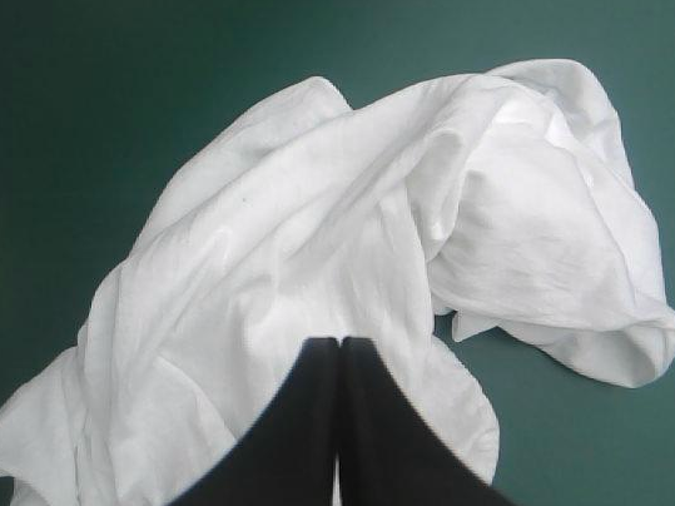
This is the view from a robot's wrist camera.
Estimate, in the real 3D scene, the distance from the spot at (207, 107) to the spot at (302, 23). 3 inches
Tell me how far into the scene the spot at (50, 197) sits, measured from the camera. 13 inches
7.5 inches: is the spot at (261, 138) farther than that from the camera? yes
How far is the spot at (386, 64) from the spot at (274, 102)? 3 inches
